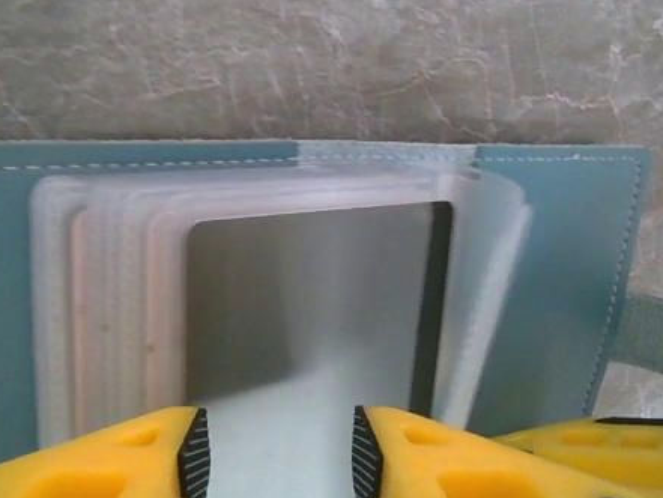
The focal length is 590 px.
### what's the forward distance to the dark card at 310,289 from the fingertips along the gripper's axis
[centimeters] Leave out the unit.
3.0

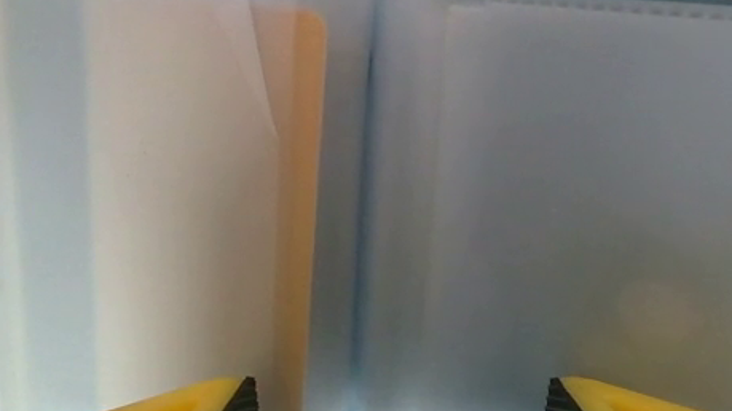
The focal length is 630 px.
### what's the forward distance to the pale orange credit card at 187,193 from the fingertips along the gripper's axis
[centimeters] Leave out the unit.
1.3

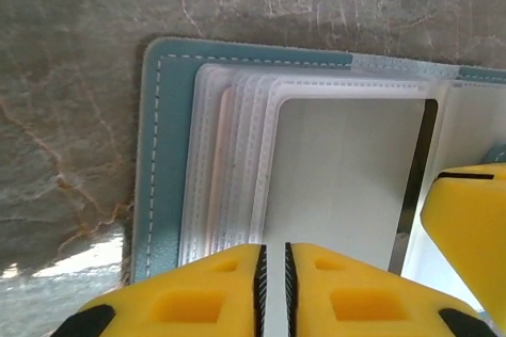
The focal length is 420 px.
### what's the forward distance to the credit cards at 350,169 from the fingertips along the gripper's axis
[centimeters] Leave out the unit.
3.3

